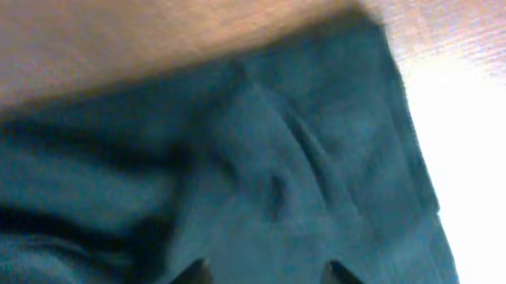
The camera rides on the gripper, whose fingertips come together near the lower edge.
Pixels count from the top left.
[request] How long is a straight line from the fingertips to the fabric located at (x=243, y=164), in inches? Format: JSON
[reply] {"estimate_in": 2.5}
